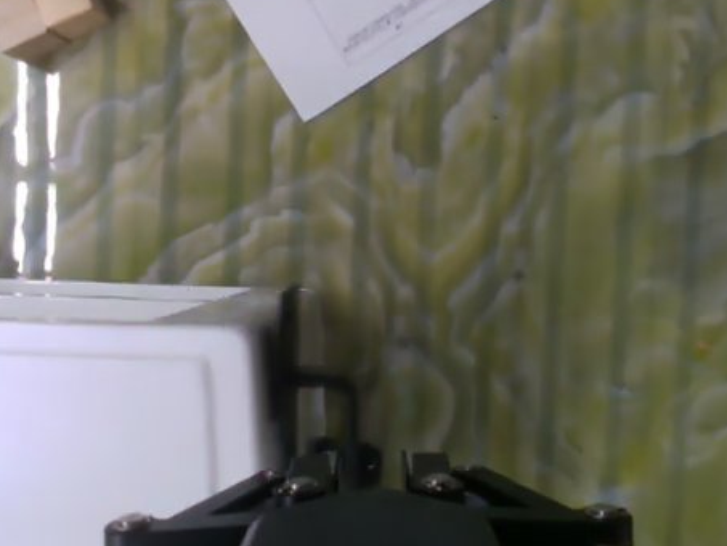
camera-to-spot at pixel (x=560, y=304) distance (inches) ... 17.1
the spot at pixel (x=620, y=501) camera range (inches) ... 17.2
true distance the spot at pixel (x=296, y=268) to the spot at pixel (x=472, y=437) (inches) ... 5.9
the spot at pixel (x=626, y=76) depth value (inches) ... 16.7
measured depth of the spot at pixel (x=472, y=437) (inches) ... 17.4
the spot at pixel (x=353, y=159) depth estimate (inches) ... 17.2
